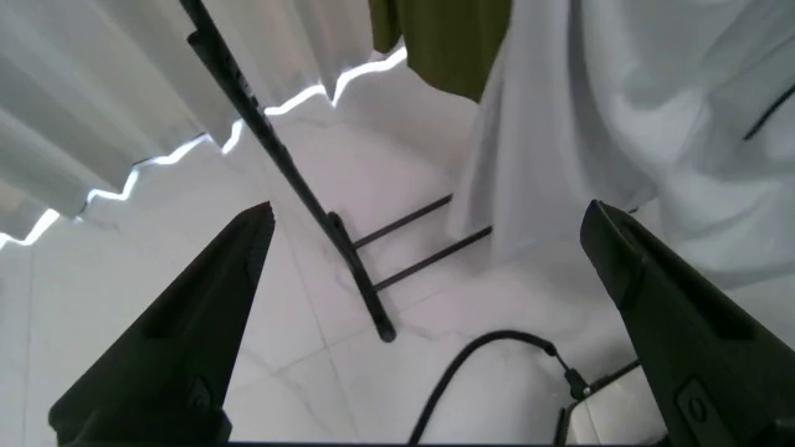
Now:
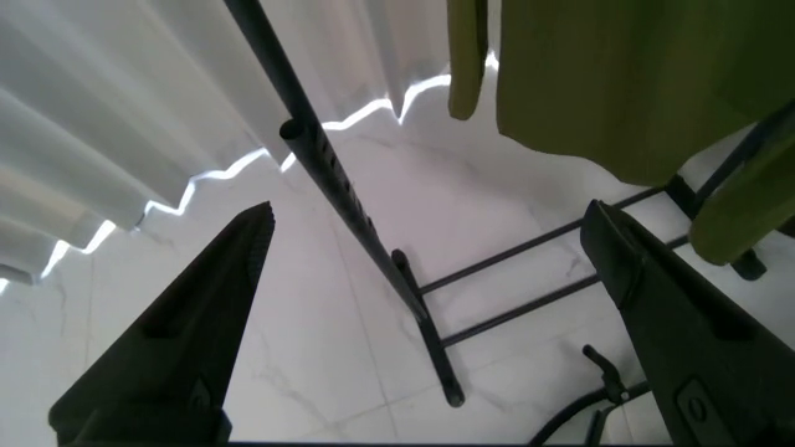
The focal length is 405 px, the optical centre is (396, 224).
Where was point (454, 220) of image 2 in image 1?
[383, 184]
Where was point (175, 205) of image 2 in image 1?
[119, 191]
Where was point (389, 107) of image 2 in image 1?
[323, 92]
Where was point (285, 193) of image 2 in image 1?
[228, 174]
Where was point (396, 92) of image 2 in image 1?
[329, 78]
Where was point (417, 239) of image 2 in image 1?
[351, 200]
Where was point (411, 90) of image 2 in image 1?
[343, 76]
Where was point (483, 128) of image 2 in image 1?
[406, 103]
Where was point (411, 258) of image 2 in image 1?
[345, 219]
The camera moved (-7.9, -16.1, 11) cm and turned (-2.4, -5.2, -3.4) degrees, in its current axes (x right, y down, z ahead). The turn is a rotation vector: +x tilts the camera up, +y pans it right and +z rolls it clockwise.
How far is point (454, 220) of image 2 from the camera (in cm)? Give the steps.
Match in image 1: (383, 184)
Lens distortion: small
Without the rotation = (383, 184) rotated by (2.4, 5.2, 3.4) degrees = (423, 167)
Disparity in y = 167 - 220 = -53 px
Pixels from centre = 167 - 224 = -57 px
Depth = (focal length * move down - pixels from centre * move ahead) / disparity = (405 * (-16.1) - (-57) * 11) / (-53) = (-6520.5 - (-627)) / (-53) = -5893.5 / (-53) = 111.2 cm
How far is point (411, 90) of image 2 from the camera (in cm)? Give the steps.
Match in image 1: (343, 76)
Lens distortion: small
Without the rotation = (343, 76) rotated by (2.4, 5.2, 3.4) degrees = (389, 56)
Disparity in y = 56 - 90 = -34 px
Pixels from centre = 56 - 224 = -168 px
Depth = (focal length * move down - pixels from centre * move ahead) / disparity = (405 * (-16.1) - (-168) * 11) / (-34) = (-6520.5 - (-1848)) / (-34) = -4672.5 / (-34) = 137.4 cm
